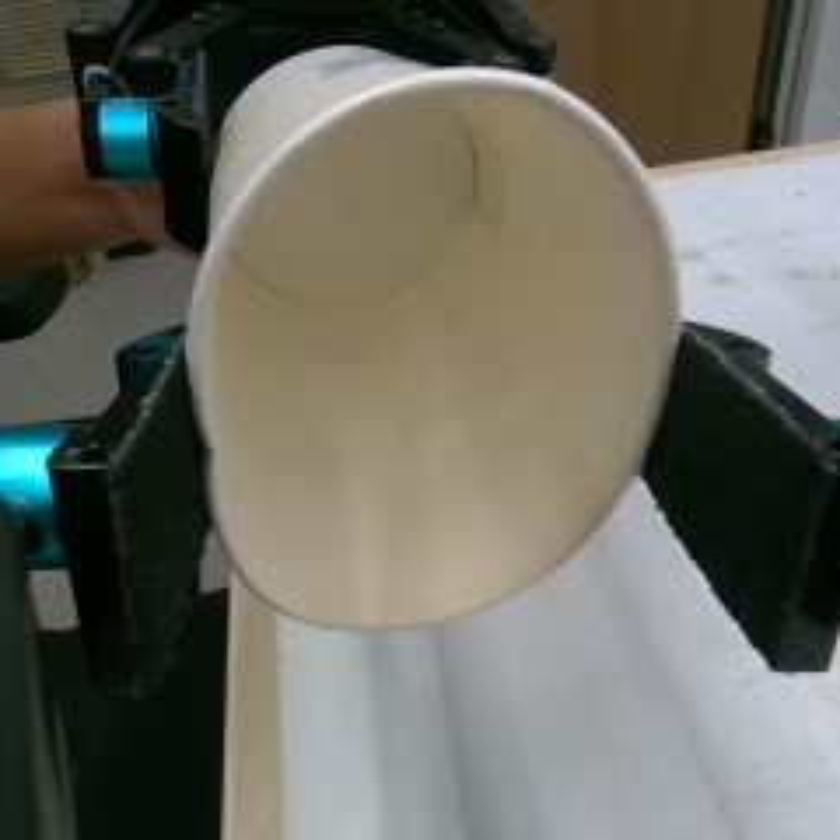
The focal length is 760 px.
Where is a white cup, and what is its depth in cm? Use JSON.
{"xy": [432, 309], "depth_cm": 14.9}
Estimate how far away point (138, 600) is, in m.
0.077
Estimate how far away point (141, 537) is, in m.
0.077
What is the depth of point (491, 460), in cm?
12.2
